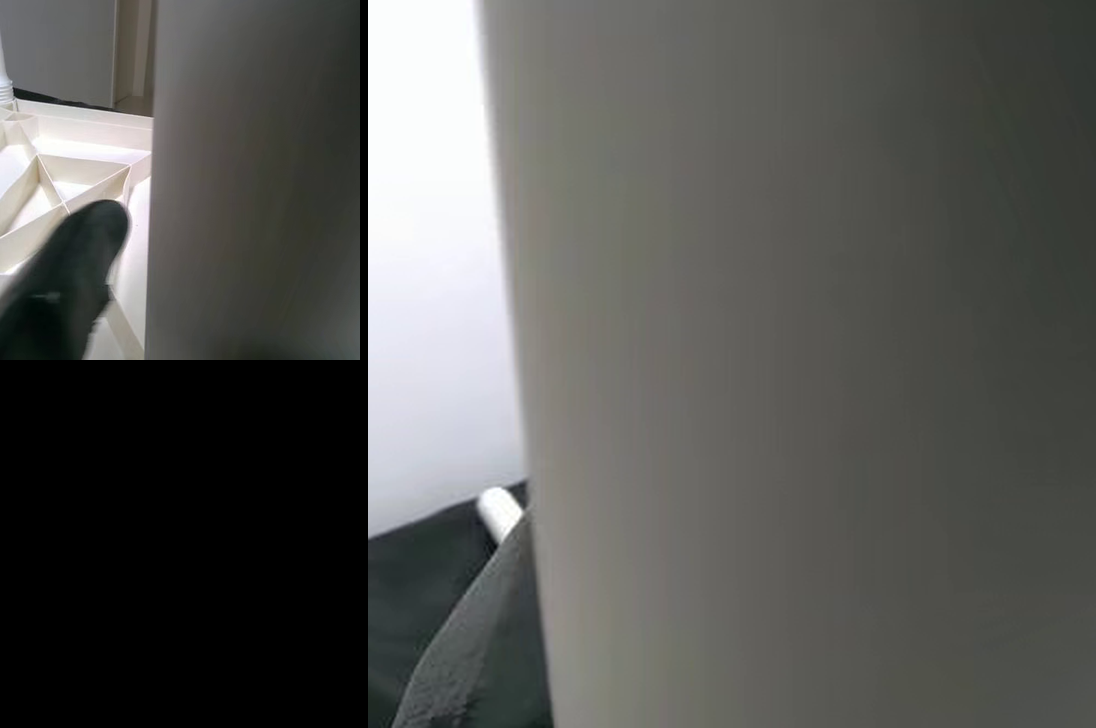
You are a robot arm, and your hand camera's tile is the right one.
Question: The spot at pixel (1023, 255): less than 0.06 metres from camera?
Answer: yes

Question: Along the viewing direction, how far away is the leg seen at (935, 422)? I need it in m.
Answer: 0.046

Question: How far off is the spot at pixel (939, 604) from whoever took this picture? I need it in m.
Answer: 0.050

Question: Depth to the spot at pixel (555, 273), please. I need it in m.
Answer: 0.052

Question: Where along the depth axis is the spot at pixel (904, 639), counting from the camera? I need it in m.
Answer: 0.051

Question: i need the depth for the spot at pixel (677, 429)
I need it in m.
Answer: 0.050

